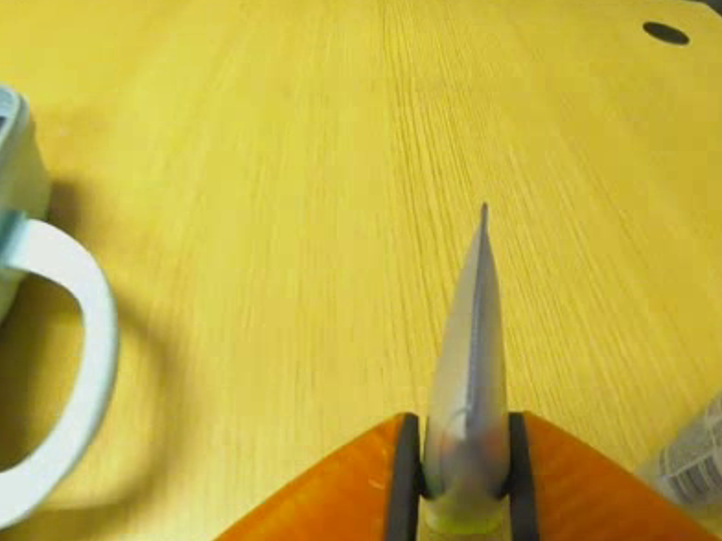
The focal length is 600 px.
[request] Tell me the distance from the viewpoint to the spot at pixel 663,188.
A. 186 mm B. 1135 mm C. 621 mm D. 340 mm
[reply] D.
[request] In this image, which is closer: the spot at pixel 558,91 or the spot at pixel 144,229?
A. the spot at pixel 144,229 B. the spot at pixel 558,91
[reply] A.
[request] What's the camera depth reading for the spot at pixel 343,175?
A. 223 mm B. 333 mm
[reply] B.
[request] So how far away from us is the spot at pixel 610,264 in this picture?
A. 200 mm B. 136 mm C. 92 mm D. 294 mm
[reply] D.
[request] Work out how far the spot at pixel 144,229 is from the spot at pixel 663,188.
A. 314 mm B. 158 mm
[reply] A.
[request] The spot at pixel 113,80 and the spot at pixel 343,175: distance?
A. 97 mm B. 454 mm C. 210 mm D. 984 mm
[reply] C.
